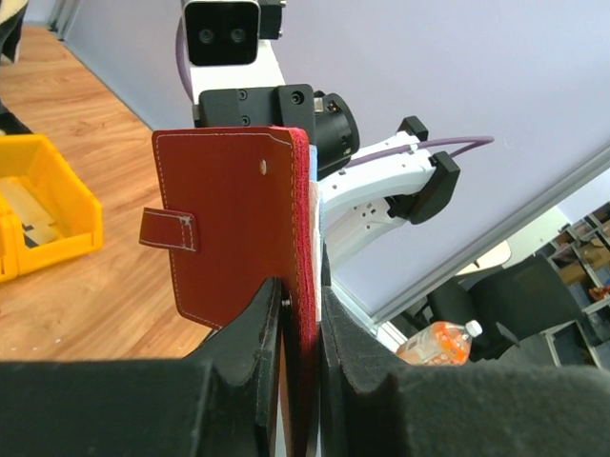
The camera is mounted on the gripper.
- From this vantage point, how far off is the spot at (557, 291)? Answer in a sentence.
- It's 2391 mm away.
- From this vantage point, how far off is the spot at (454, 181)? Answer in a sentence.
- The spot at (454, 181) sits about 495 mm away.
- From where this photo was taken, how far away is the spot at (514, 184)? Tell me briefly.
- Close to 799 mm.
- The spot at (176, 112) is how far from the camera? Tell me briefly.
- Around 954 mm.
- Tell me whether the spot at (185, 338) is closer to the camera than the spot at (276, 188).
- no
- Between the spot at (276, 188) and the spot at (557, 291), how far is it? Tell me briefly.
- 2734 mm
- Tell me the distance from the viewpoint to the spot at (222, 157). Tell me briefly.
- Estimated at 145 mm.
- What's the as-the-crow-flies distance from the spot at (514, 184) to the spot at (185, 338)? Tell me briefly.
- About 665 mm.
